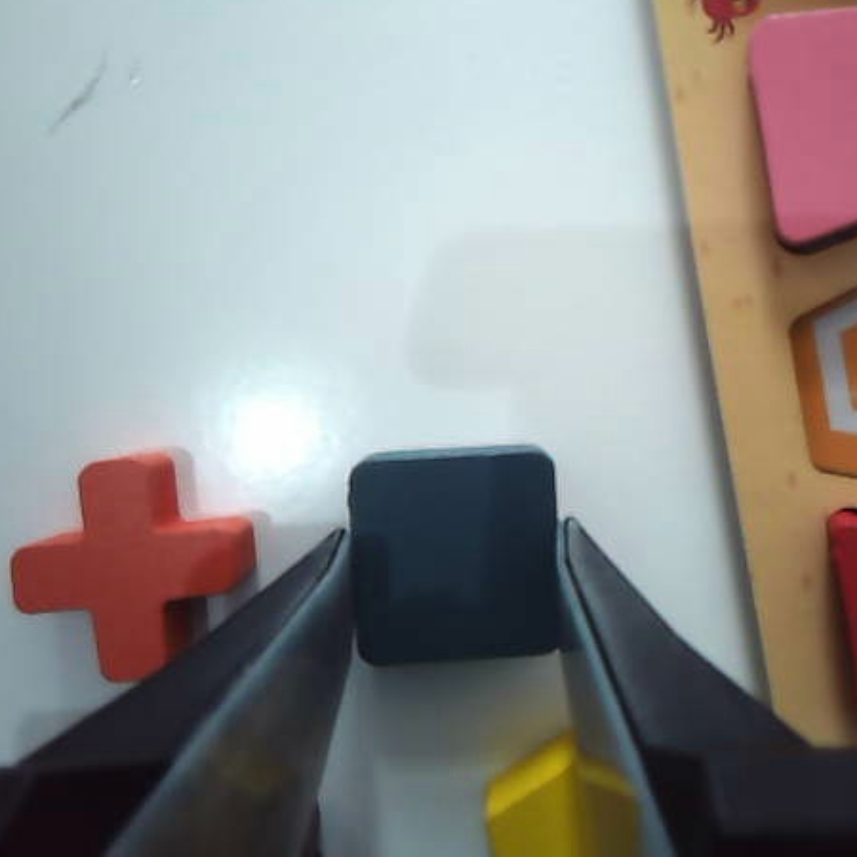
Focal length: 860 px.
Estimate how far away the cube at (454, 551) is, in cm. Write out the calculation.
True span ≈ 3.3 cm
Edge pixels: (449, 451), (460, 662)
Span in the image = √((460 − 449)² + (662 − 451)²) = 211 px
Depth = focal length × true span ÷ span in the image = 860 × 3.3 ÷ 211 = 13.5 cm
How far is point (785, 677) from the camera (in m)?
0.14
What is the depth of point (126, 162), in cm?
14.6
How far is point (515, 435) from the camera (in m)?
0.14
